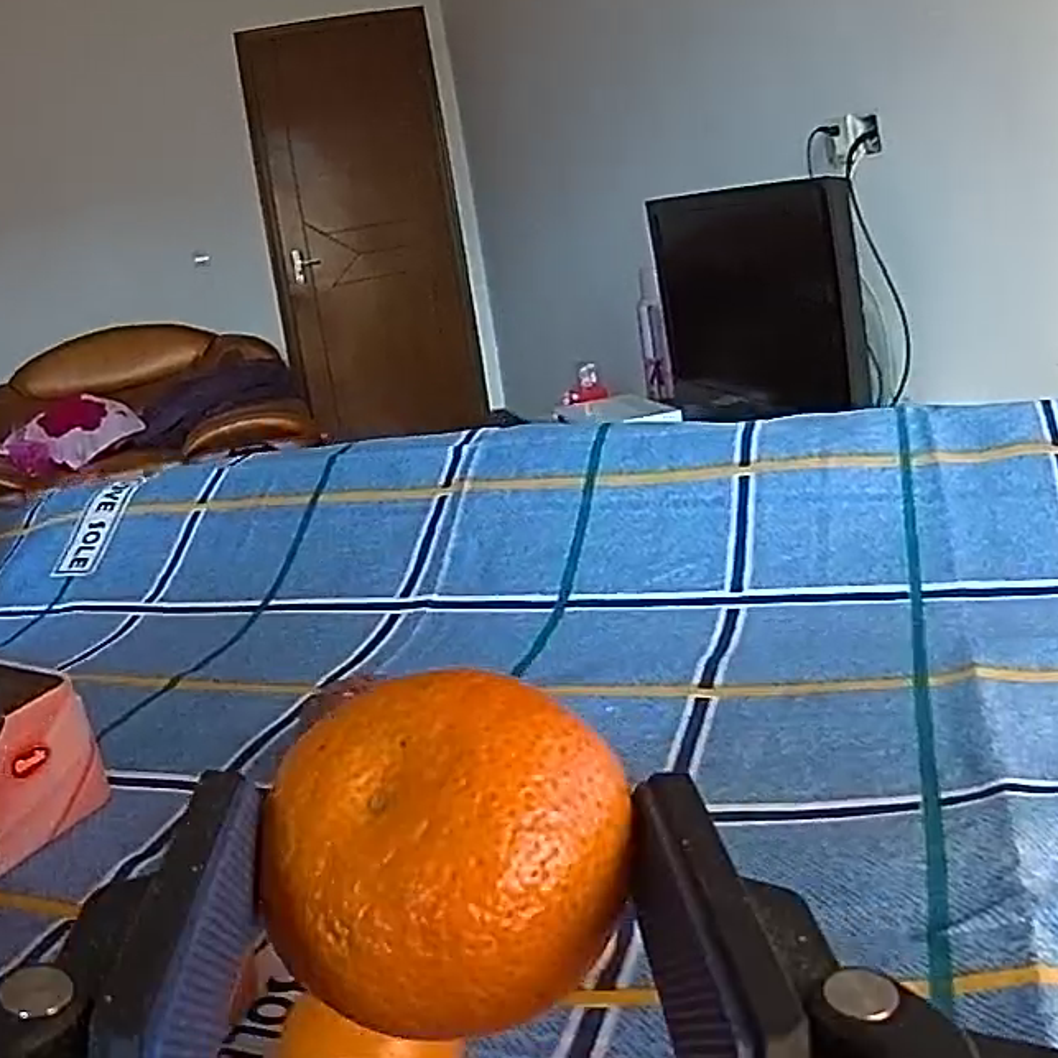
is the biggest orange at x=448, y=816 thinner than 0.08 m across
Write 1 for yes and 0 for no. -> 1
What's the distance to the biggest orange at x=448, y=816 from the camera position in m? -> That's 0.104 m.
